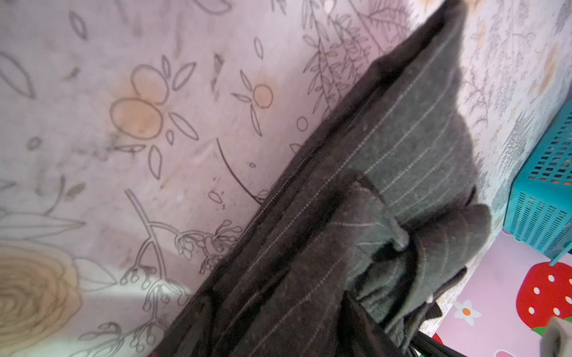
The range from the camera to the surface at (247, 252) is 9.3 centimetres.
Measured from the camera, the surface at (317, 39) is 8.0 centimetres away.
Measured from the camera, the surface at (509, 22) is 15.7 centimetres away.
